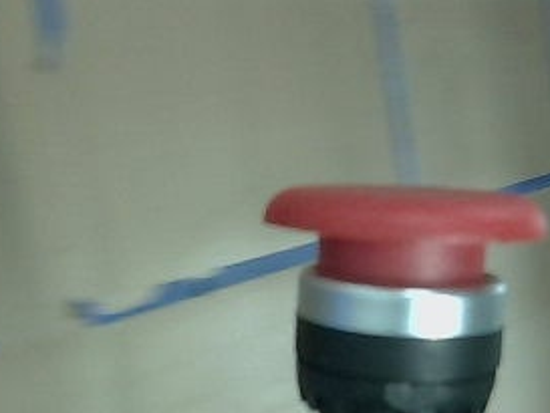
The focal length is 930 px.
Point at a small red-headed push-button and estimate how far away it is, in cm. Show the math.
Position in the image: (383, 234)
Opposite edges: (403, 287), (407, 188)
Size in the image = √((407 − 403)² + (287 − 188)²) = 99 px
True size ≈ 1.4 cm
Depth = focal length × true size ÷ size in the image = 930 × 1.4 ÷ 99 = 13.2 cm
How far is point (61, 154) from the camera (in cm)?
41.2
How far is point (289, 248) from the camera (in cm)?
52.5
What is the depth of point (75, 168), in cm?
41.8
